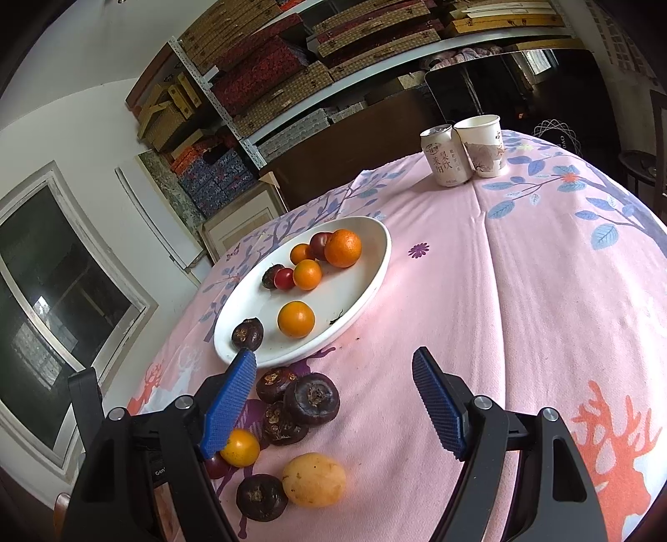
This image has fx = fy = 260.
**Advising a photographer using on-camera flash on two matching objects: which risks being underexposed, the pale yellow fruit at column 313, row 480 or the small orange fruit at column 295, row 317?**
The small orange fruit.

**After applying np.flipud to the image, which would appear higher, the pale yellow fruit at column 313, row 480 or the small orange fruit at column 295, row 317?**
The pale yellow fruit.

